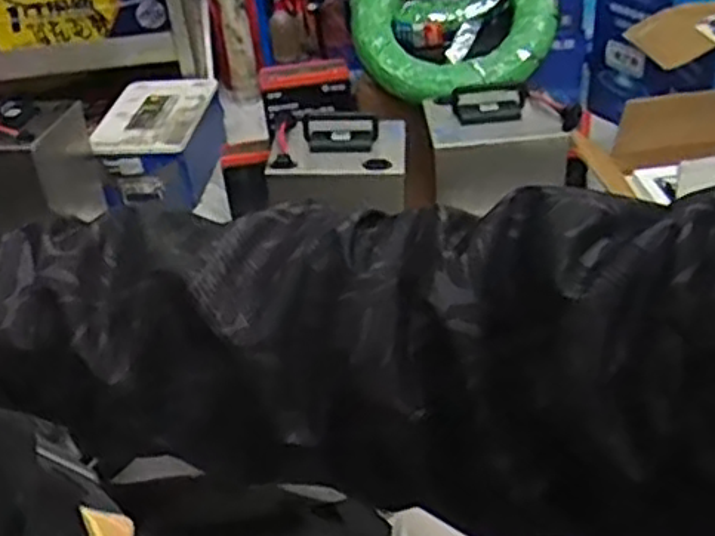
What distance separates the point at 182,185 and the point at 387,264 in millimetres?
1465

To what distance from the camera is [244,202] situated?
1674mm

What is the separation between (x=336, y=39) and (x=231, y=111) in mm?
326

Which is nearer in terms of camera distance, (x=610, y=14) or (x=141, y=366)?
(x=141, y=366)

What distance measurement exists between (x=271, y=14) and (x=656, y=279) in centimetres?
193.9

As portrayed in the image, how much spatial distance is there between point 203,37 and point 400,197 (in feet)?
3.327

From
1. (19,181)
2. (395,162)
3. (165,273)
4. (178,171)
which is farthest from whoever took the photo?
(178,171)

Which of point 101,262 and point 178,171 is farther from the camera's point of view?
point 178,171

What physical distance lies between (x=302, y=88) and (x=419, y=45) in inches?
9.16

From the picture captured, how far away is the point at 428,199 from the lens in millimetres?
1366

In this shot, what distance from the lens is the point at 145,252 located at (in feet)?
1.113

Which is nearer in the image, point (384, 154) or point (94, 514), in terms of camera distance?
point (94, 514)

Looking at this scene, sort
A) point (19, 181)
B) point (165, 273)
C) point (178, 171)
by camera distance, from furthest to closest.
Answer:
1. point (178, 171)
2. point (19, 181)
3. point (165, 273)

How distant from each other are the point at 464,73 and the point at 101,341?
116.8 cm

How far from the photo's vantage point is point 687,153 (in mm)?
1531

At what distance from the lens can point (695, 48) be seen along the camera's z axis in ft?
5.050

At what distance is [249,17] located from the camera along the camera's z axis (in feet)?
6.618

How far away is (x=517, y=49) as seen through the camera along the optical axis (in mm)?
1396

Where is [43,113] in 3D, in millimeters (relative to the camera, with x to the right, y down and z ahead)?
(-599, -295, 1549)

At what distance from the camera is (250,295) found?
34.2cm

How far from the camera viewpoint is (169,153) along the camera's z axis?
169.1 cm

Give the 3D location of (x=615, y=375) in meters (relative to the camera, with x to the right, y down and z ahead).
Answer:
(0.091, 0.038, 0.296)

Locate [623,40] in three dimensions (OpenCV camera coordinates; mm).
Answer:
(544, -465, 1695)
